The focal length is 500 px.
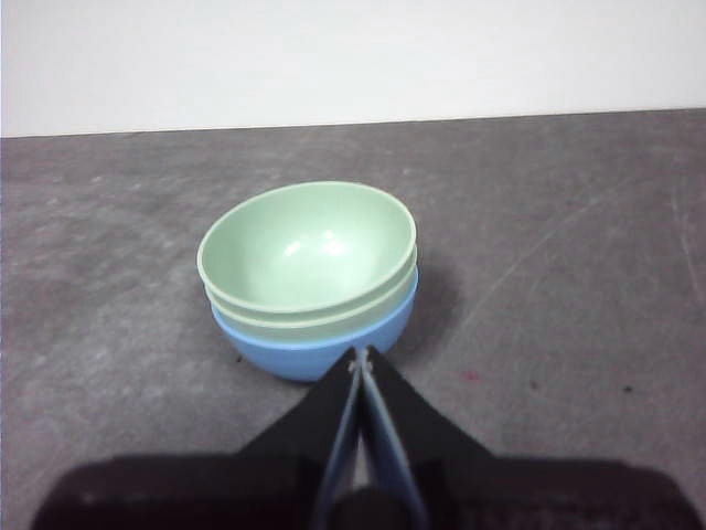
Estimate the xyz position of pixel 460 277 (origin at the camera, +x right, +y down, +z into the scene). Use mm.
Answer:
(80, 12, 404)

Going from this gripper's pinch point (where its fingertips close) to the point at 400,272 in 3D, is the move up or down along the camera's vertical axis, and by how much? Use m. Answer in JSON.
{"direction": "up", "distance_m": 0.021}

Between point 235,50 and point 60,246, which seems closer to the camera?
point 60,246

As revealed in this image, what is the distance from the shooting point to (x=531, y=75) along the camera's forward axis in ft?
2.263

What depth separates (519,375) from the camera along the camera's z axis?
311mm

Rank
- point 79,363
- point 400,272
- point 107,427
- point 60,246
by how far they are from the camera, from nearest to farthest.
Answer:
point 400,272, point 107,427, point 79,363, point 60,246

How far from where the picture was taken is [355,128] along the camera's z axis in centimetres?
75.0

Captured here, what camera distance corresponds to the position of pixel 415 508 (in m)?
0.073

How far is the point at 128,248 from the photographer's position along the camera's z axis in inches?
19.72

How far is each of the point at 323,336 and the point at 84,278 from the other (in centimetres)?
30.1

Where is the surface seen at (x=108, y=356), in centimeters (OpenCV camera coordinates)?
(-18.5, 6.8, 36.5)

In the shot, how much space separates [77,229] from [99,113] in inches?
14.81

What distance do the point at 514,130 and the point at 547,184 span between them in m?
0.174

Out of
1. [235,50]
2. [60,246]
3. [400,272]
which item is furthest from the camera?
[235,50]

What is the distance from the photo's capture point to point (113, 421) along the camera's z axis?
0.312m

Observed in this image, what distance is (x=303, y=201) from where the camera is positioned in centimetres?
36.4

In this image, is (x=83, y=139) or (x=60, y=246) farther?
(x=83, y=139)

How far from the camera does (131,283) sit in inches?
17.51

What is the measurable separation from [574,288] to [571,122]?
387 millimetres

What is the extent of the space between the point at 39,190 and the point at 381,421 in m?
0.719

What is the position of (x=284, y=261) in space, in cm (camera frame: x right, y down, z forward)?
(-5.8, -0.2, 37.0)

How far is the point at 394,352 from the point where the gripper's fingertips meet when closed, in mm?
211

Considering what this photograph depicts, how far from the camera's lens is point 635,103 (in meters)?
0.685

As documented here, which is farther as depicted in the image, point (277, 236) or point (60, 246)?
point (60, 246)

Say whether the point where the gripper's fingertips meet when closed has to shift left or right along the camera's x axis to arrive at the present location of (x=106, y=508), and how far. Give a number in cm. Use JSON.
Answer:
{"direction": "left", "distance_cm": 2.7}

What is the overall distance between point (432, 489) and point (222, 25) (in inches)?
31.09

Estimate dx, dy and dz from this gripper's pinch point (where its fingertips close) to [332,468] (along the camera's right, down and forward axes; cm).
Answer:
(-0.5, 0.9, -5.0)
